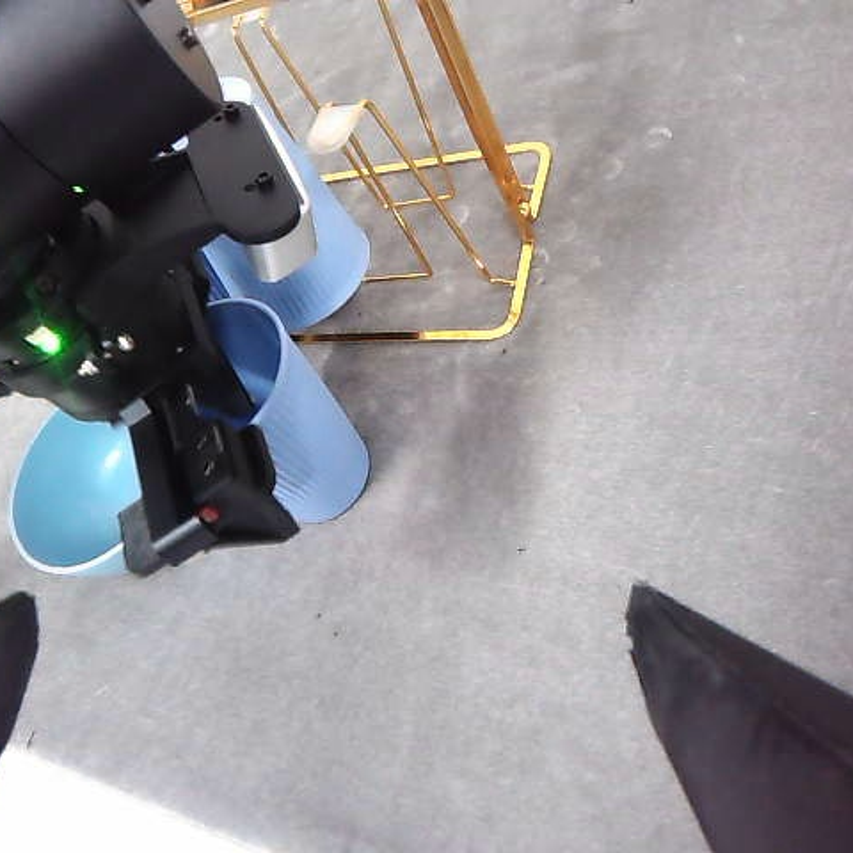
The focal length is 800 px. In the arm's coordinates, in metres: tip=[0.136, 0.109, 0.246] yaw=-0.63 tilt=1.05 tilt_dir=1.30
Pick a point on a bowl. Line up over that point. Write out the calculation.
Bowl: at (71, 516)
Spot straight below the gripper: (669, 810)
Gap right in the image ~ -0.290 m
Gap up in the image ~ 0.169 m
Image right, in the arm's axes = (cos(yaw), sin(yaw)) = (cos(-0.63), sin(-0.63)) = (0.808, -0.589)
Image up, in the arm's axes = (-sin(yaw), cos(yaw)) = (0.589, 0.808)
Move = gap right * image right + gap up * image up = -0.290 * (0.808, -0.589) + 0.169 * (0.589, 0.808) = (-0.135, 0.307) m
Target = tip + move = (0.136, 0.109) + (-0.135, 0.307) = (0.001, 0.416) m
Length of the move = sqrt((-0.135)**2 + 0.307**2) = 0.335 m
Lined up to begin with (within 0.02 m)? 0.335 >= 0.02, so no
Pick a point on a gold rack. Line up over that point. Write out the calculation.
Gold rack: at (477, 112)
Spot straight below the gripper: (669, 810)
Gap right in the image ~ -0.001 m
Gap up in the image ~ 0.271 m
Image right, in the arm's axes = (cos(yaw), sin(yaw)) = (cos(-0.63), sin(-0.63)) = (0.808, -0.589)
Image up, in the arm's axes = (-sin(yaw), cos(yaw)) = (0.589, 0.808)
Move = gap right * image right + gap up * image up = -0.001 * (0.808, -0.589) + 0.271 * (0.589, 0.808) = (0.159, 0.220) m
Target = tip + move = (0.136, 0.109) + (0.159, 0.220) = (0.295, 0.329) m
Length of the move = sqrt(0.159**2 + 0.220**2) = 0.271 m
Lined up to begin with (within 0.02 m)? 0.271 >= 0.02, so no
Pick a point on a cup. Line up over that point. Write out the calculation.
Cup: at (302, 446)
Spot straight below the gripper: (669, 810)
Gap right in the image ~ -0.105 m
Gap up in the image ~ 0.141 m
Image right, in the arm's axes = (cos(yaw), sin(yaw)) = (cos(-0.63), sin(-0.63)) = (0.808, -0.589)
Image up, in the arm's axes = (-sin(yaw), cos(yaw)) = (0.589, 0.808)
Move = gap right * image right + gap up * image up = -0.105 * (0.808, -0.589) + 0.141 * (0.589, 0.808) = (-0.002, 0.176) m
Target = tip + move = (0.136, 0.109) + (-0.002, 0.176) = (0.134, 0.285) m
Length of the move = sqrt((-0.002)**2 + 0.176**2) = 0.176 m
Lined up to begin with (within 0.02 m)? 0.176 >= 0.02, so no
